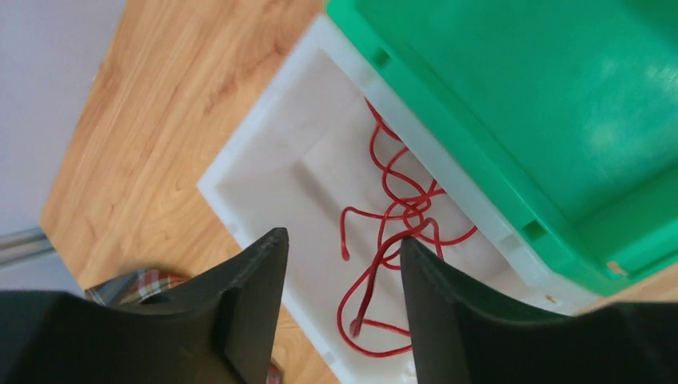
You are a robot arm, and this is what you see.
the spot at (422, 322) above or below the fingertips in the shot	below
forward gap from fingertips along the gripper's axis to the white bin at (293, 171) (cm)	9.4
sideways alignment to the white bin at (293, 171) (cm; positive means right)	-3.9
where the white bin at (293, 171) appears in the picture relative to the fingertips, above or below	above
